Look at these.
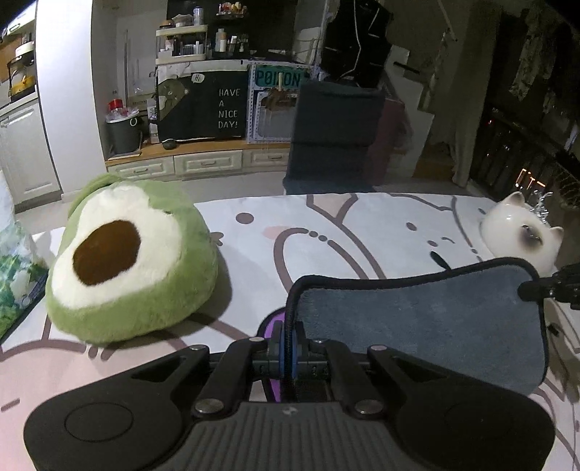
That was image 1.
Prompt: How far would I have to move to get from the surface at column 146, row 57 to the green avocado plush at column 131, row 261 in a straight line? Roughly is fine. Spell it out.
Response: two hundred fourteen centimetres

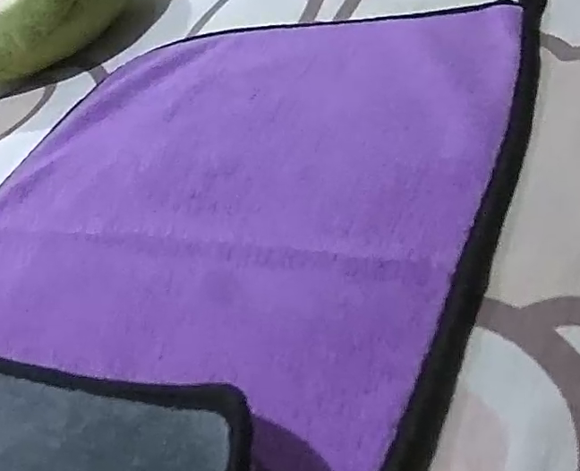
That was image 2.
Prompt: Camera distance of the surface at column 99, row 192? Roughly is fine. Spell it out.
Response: thirty-two centimetres

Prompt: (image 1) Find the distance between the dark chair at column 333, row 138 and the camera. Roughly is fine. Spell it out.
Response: ninety-seven centimetres

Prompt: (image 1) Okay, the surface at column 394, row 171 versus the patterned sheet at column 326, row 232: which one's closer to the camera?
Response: the patterned sheet at column 326, row 232

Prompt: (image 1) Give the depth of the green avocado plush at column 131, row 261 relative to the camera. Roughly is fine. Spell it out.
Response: eighteen centimetres

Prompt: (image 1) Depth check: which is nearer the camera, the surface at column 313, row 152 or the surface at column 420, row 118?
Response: the surface at column 313, row 152

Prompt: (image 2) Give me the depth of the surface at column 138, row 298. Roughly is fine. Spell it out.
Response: twenty-five centimetres

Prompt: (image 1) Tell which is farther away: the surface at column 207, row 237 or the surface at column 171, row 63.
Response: the surface at column 171, row 63

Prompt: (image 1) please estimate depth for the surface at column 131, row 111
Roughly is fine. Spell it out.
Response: one hundred thirty-nine centimetres

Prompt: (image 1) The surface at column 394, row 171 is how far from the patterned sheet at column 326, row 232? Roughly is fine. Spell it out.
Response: two hundred twenty-three centimetres

